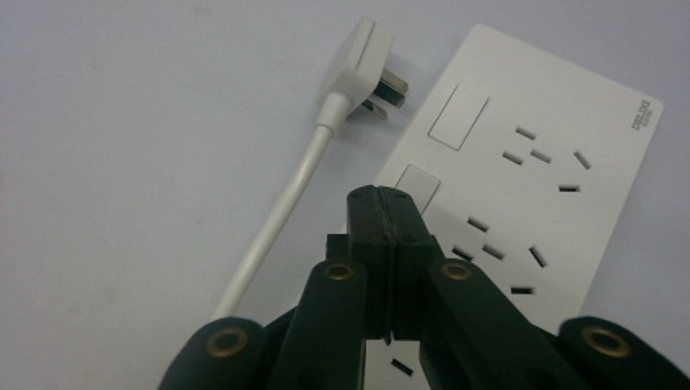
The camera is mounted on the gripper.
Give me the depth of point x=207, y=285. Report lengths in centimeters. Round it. around 15 centimeters
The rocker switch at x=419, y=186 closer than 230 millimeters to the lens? yes
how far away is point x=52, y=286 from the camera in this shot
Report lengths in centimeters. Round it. around 16 centimeters
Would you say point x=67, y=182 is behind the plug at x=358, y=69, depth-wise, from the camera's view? yes
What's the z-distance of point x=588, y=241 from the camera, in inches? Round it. around 5 inches
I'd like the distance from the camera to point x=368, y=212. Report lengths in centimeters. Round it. around 9 centimeters
